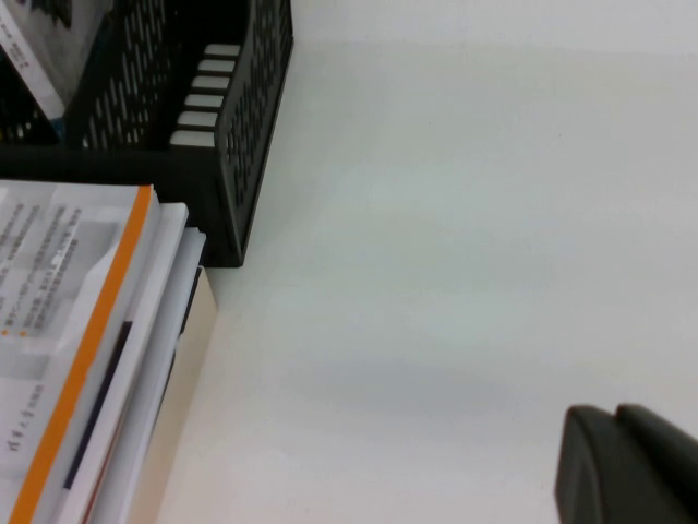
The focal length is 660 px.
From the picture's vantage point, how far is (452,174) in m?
0.478

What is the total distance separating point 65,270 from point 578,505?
0.282 metres

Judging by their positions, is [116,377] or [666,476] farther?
[116,377]

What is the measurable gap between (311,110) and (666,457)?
1.526ft

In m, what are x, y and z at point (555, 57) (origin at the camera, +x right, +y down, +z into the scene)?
(0.177, -0.186, 0.565)

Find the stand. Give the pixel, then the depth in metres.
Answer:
[256, 121], 0.452 metres

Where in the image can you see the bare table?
(459, 217)

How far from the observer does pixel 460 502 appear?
1.086 feet

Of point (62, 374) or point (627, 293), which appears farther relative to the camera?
point (627, 293)

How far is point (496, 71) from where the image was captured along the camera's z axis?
554 mm

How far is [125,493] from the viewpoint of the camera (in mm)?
293

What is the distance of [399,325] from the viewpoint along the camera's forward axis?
39.7 cm

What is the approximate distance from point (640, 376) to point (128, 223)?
29.2 centimetres

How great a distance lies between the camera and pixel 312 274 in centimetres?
42.2

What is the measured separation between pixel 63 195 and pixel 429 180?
243 millimetres

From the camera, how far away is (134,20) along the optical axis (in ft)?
1.484

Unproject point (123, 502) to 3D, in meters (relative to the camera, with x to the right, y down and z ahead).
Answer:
(-0.097, 0.098, 0.290)

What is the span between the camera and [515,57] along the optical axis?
1.858 feet

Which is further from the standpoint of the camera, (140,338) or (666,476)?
(140,338)
